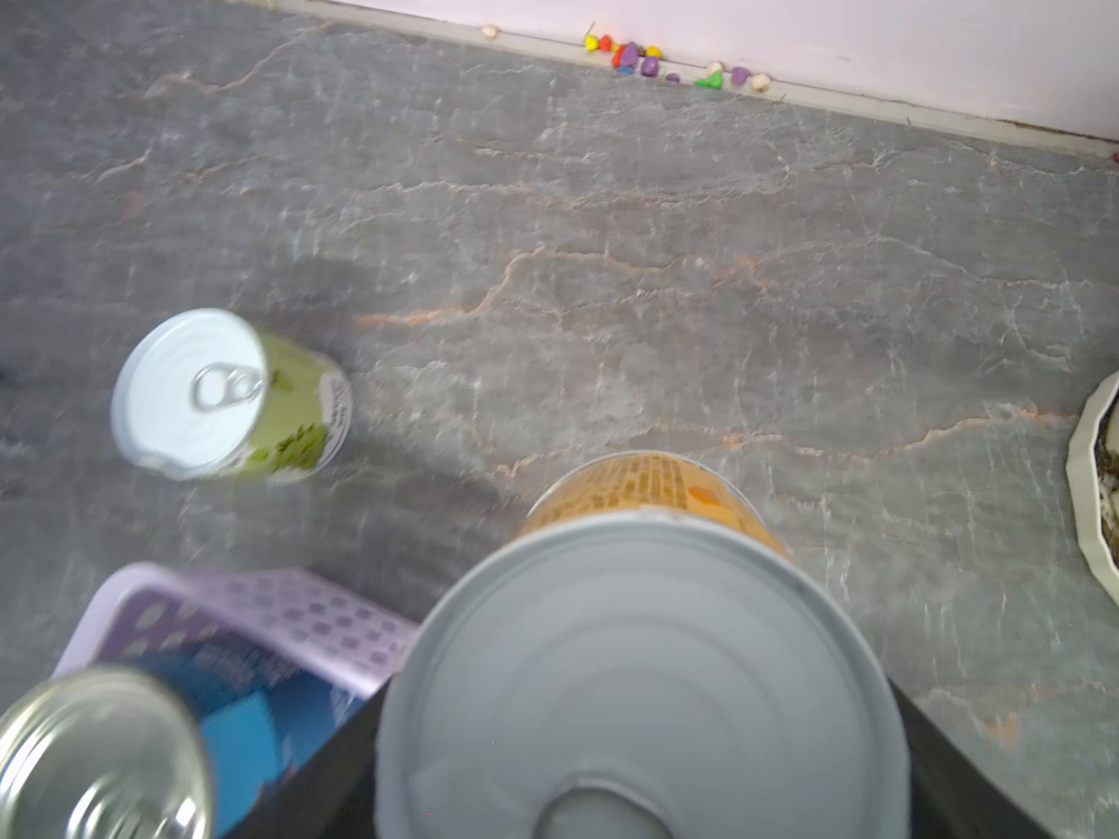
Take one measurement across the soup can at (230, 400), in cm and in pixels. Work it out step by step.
Real size ~ 7.2 cm
Opposite edges: (229, 476), (233, 314)
Apparent size = sqrt((233 - 229)**2 + (476 - 314)**2) = 162 px
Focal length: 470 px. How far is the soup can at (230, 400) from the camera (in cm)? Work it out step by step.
Distance from the camera = focal length * real size / apparent size = 470 * 7.2 / 162 = 20.9 cm
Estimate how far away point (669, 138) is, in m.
0.297
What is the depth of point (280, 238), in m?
0.302
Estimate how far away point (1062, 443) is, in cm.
25.0
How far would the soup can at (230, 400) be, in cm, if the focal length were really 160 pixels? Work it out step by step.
Distance from the camera = focal length * real size / apparent size = 160 * 7.2 / 162 = 7.1 cm
